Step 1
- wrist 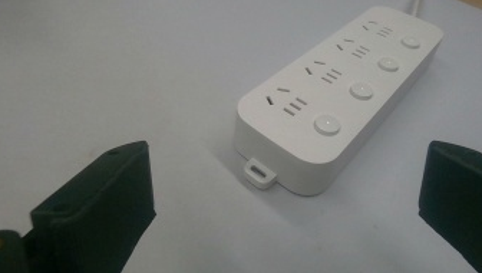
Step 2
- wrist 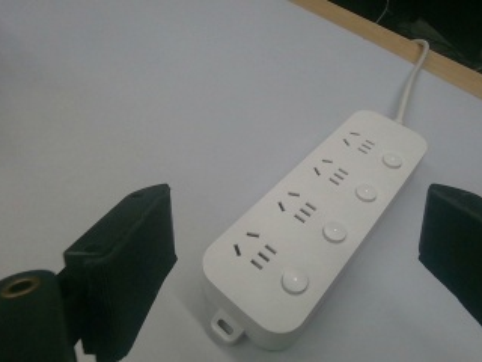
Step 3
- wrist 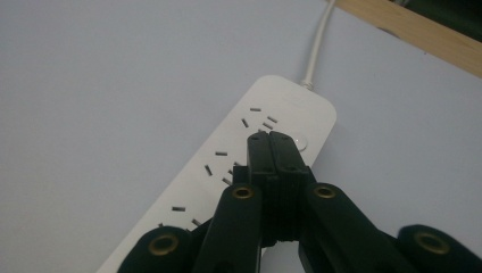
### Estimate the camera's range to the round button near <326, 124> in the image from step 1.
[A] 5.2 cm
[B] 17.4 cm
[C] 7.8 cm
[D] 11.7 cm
B

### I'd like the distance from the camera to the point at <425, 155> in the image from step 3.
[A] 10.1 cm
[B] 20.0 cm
B

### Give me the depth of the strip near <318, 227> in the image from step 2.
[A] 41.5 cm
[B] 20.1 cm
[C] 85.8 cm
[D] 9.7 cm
B

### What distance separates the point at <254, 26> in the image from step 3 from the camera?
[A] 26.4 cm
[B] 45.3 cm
A

